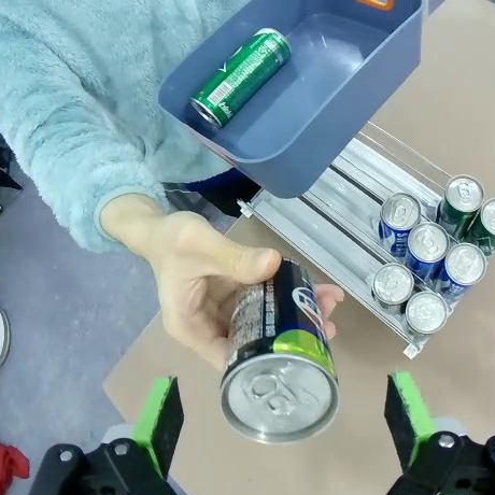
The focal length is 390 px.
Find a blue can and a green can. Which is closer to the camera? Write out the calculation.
Blue can: at (401, 210), depth ≈ 47.3 cm
Green can: at (253, 65), depth ≈ 41.4 cm
Depths: 41.4 < 47.3
Closer to the camera: green can
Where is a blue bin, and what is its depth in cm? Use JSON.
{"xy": [355, 47], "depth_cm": 42.9}
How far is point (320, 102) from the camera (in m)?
0.423
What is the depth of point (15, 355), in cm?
183.0
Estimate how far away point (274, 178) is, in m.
0.356
